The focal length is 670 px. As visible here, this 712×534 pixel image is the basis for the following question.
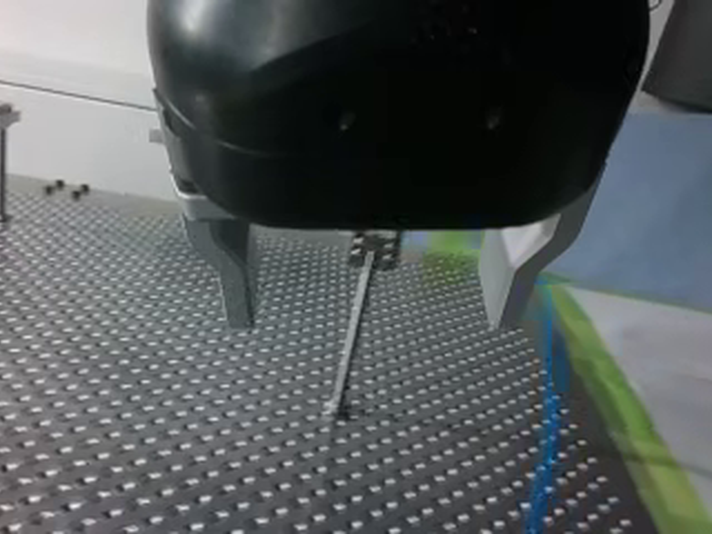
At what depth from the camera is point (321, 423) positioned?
16.89 inches

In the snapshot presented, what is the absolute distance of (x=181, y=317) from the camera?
1.735ft

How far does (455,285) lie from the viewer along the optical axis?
726mm

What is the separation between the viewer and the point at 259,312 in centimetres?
56.6

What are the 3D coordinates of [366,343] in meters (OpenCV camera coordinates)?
(0.008, 0.063, 0.551)

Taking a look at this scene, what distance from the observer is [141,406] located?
1.333ft

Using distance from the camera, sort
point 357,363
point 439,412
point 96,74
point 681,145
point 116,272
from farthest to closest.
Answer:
point 96,74
point 681,145
point 116,272
point 357,363
point 439,412

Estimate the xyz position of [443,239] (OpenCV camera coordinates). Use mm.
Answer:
(107, -34, 836)

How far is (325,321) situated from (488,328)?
0.159 metres

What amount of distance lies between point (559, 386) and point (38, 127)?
106.0cm

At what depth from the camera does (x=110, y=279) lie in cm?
57.1

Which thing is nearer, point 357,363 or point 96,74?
point 357,363

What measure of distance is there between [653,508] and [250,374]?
268 millimetres

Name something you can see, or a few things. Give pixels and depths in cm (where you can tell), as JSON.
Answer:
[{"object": "cable", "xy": [548, 439]}, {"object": "thin post", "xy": [350, 343], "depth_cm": 42.9}]

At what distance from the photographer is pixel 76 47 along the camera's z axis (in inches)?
56.18

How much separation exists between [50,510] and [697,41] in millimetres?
1356

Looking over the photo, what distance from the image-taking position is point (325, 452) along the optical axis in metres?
0.401

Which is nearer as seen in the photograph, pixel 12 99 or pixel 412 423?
pixel 412 423
